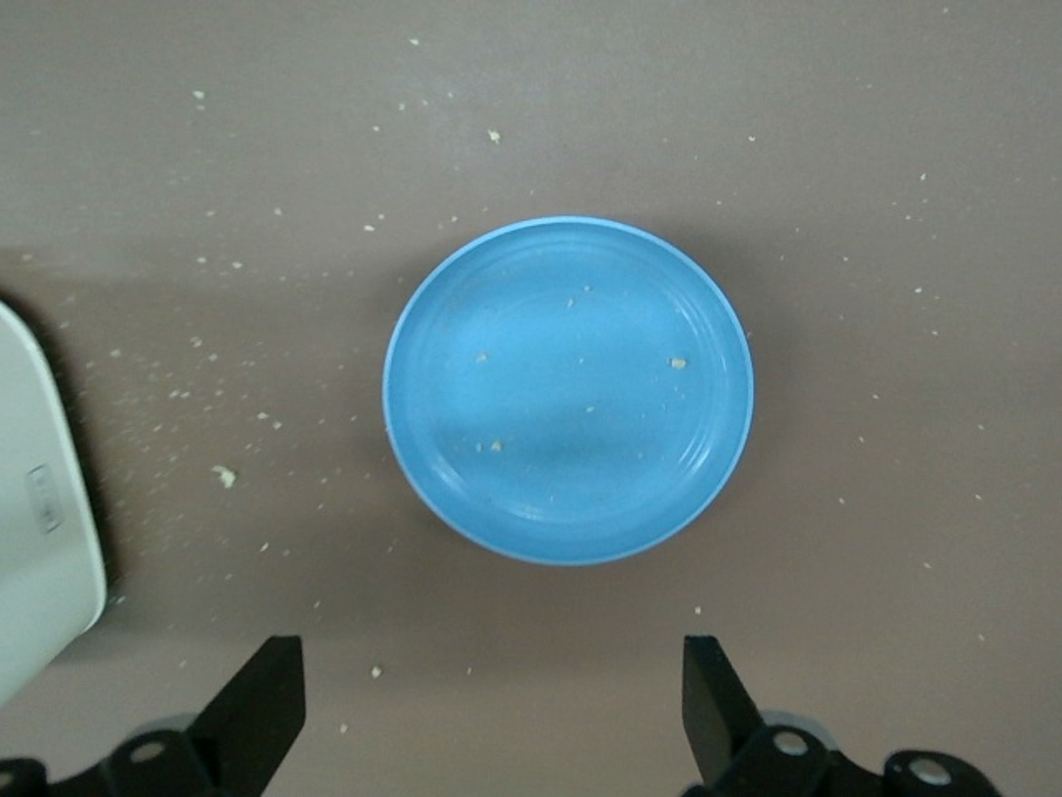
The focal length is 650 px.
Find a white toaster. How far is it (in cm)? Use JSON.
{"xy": [34, 498], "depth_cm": 34.2}
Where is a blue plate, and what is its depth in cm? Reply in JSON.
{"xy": [568, 391], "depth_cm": 36.4}
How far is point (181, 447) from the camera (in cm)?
38.5
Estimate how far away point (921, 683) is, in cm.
44.0
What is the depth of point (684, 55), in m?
0.312
